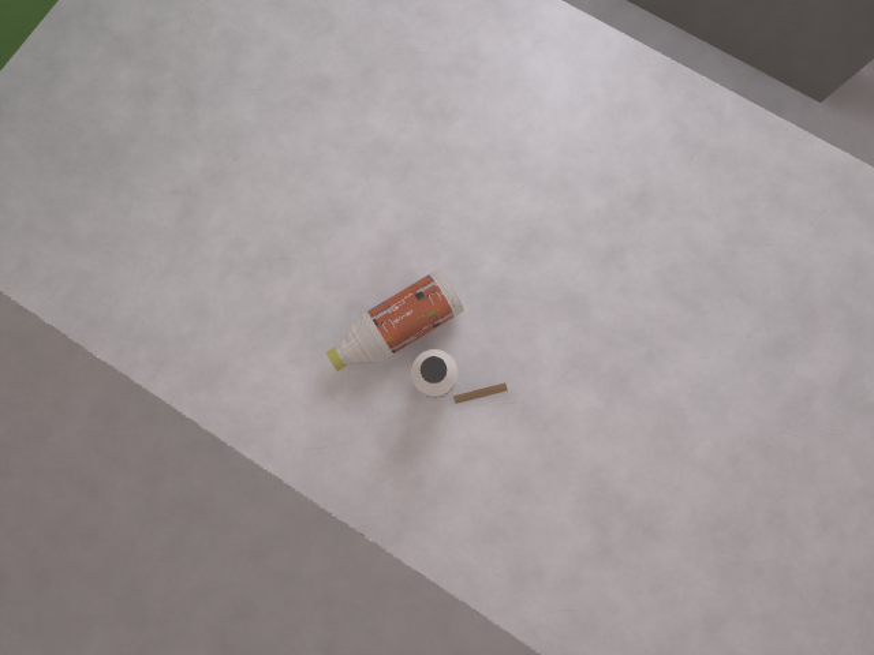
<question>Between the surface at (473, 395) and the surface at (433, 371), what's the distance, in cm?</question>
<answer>~14.4 centimetres</answer>
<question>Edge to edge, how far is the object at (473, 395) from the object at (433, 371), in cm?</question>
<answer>~0.7 centimetres</answer>
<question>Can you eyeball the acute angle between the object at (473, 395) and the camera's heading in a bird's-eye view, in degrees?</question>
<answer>~80 deg</answer>
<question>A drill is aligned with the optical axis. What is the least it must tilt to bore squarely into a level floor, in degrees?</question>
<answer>~9 deg</answer>
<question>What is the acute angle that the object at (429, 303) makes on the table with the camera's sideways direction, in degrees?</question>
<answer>~31 deg</answer>
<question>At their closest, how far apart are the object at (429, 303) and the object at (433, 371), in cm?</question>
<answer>~2.6 centimetres</answer>
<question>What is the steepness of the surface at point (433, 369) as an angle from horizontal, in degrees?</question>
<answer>~0 deg</answer>
